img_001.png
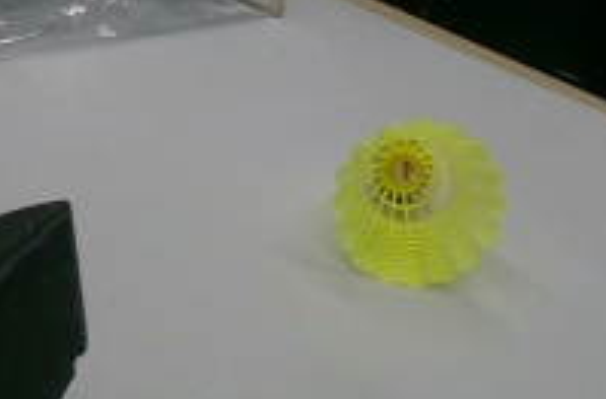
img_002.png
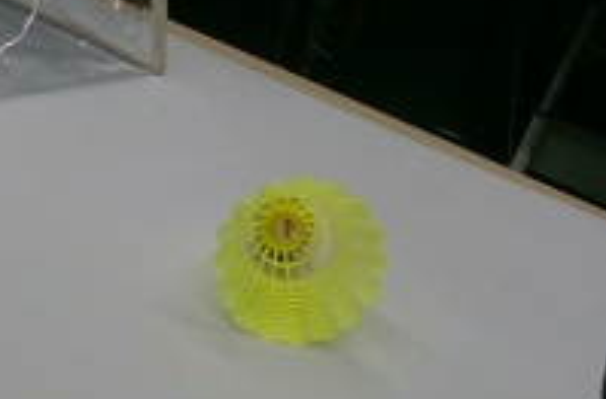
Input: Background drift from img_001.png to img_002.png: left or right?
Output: left
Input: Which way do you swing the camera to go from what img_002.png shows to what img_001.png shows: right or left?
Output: left
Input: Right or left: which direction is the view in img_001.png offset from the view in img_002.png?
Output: left
